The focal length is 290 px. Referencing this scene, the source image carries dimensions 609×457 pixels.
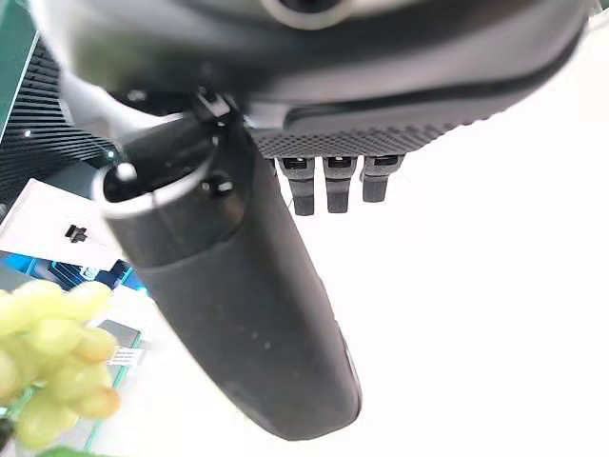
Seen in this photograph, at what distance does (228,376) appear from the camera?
0.081 metres

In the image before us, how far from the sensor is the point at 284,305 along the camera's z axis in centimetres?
7.3

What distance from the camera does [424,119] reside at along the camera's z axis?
0.061m

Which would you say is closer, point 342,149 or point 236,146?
point 236,146

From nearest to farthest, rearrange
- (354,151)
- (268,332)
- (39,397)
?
(268,332) → (354,151) → (39,397)

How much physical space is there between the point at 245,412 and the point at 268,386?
18mm

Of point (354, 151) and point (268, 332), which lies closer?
point (268, 332)

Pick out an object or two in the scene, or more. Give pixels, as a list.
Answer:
- grapes (48, 367)

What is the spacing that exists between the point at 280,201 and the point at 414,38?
43 millimetres

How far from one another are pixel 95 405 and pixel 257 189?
0.652 feet

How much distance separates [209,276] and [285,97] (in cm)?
4.0

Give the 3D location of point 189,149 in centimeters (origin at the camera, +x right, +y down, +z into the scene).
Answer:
(-2.4, -1.8, 5.9)

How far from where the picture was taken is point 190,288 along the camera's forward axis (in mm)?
62

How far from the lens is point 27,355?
0.161 m

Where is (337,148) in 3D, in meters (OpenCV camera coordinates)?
(0.010, -0.029, 0.093)

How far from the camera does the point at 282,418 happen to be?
9.9 centimetres

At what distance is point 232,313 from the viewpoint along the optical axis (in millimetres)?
69

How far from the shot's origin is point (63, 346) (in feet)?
0.566
